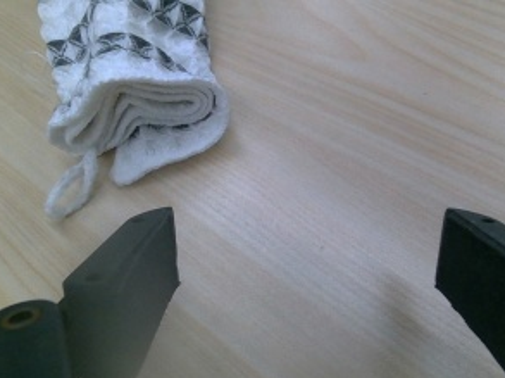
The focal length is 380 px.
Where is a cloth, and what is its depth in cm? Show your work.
Position in the image: (145, 107)
Opposite edges: (55, 109), (226, 103)
Size in pixels = √((226 − 55)² + (109 − 103)²) = 171 px
Actual size ≈ 6.2 cm
Depth = focal length × actual size ÷ size in pixels = 380 × 6.2 ÷ 171 = 13.8 cm
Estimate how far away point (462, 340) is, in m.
0.12
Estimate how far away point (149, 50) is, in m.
0.14
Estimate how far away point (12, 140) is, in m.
0.16
